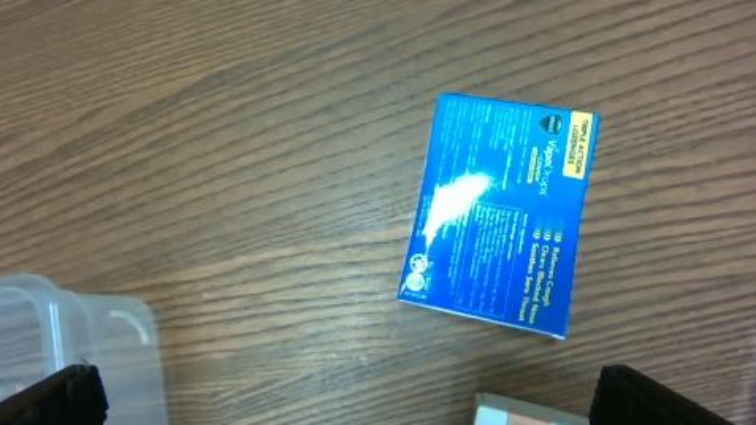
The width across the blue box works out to 80mm.
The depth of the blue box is 259mm.
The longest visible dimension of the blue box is 112mm.
